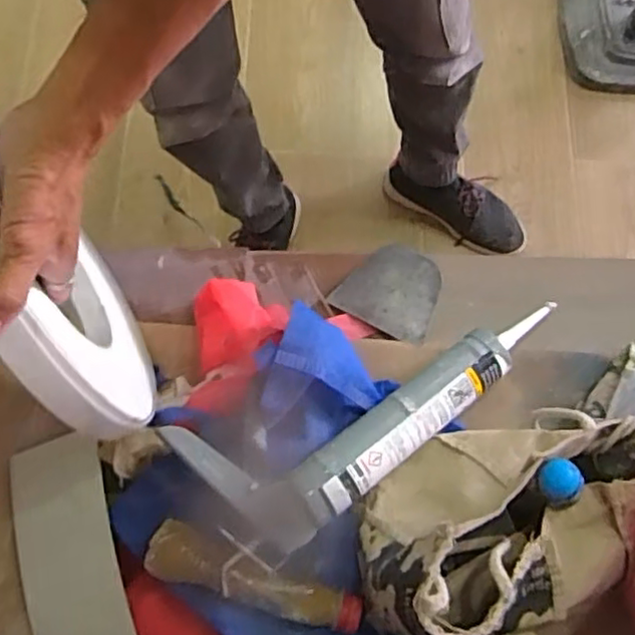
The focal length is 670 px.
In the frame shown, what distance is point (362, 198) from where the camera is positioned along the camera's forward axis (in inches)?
46.14

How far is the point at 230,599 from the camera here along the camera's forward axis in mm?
567

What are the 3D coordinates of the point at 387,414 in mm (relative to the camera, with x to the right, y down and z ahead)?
(63, 85, 597)

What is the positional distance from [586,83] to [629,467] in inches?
35.76

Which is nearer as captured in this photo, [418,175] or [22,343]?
[22,343]

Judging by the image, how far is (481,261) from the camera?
72.8 cm

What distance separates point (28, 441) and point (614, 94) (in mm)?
1132

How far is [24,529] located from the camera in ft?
2.103

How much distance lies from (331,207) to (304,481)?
0.678m

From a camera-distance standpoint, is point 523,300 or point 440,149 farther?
point 440,149

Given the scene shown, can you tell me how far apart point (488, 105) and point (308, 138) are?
1.123ft

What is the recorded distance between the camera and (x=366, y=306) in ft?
2.284

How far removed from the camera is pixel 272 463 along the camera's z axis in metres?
0.581

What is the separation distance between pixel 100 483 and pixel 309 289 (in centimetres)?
26.7

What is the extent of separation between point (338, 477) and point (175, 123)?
16.60 inches

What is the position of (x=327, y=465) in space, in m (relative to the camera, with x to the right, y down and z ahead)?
(0.010, 0.124, 0.575)

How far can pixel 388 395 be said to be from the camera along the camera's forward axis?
62.0cm

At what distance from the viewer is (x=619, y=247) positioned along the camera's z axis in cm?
113.4

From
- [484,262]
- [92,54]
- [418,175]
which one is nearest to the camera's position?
[92,54]

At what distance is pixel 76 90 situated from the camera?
383 mm

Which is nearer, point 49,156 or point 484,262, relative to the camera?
point 49,156

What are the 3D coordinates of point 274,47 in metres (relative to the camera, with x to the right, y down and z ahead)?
(-0.081, -0.512, 1.237)

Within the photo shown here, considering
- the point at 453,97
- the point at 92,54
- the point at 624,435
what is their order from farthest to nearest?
1. the point at 453,97
2. the point at 624,435
3. the point at 92,54
